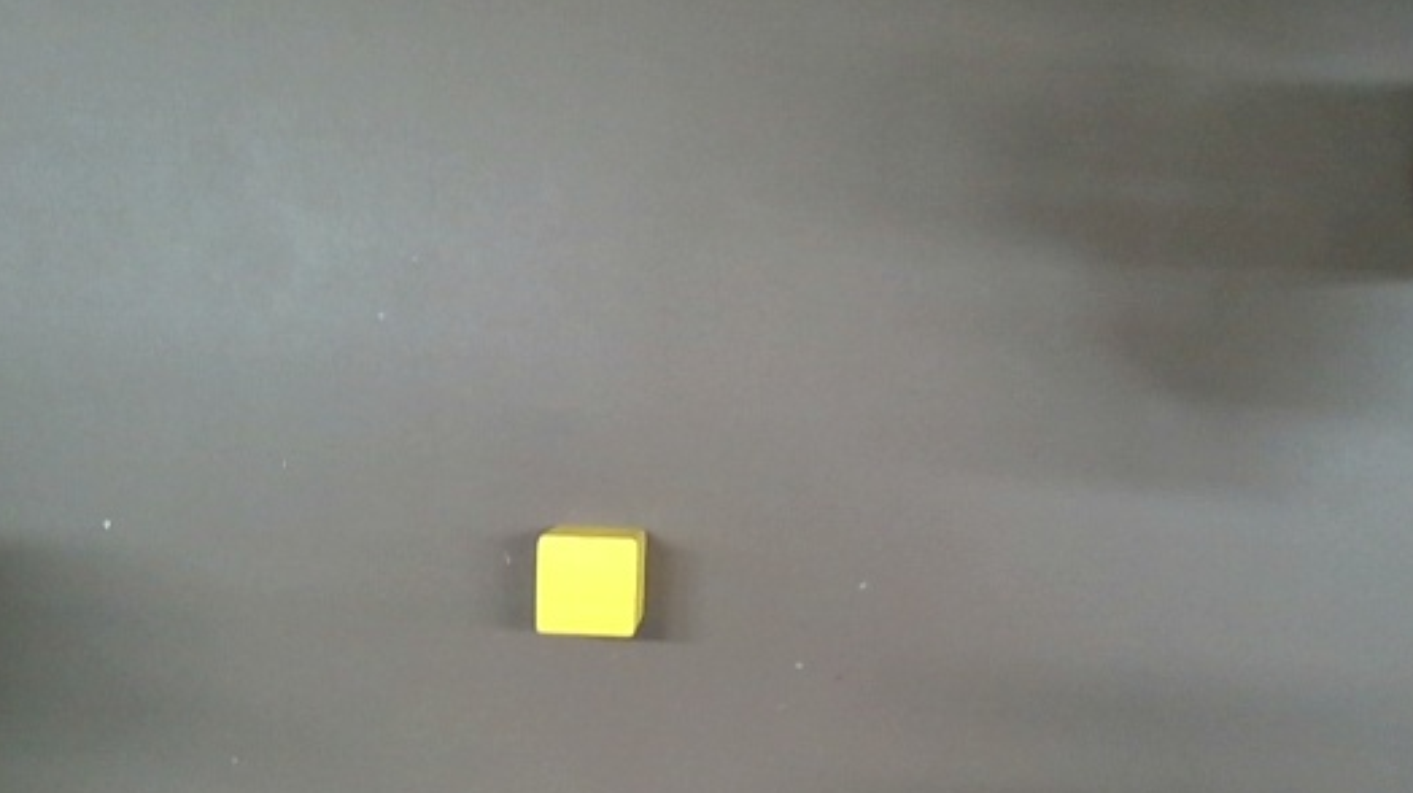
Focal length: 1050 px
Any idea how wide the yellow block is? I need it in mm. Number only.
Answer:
54
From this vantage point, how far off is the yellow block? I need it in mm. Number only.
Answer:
509
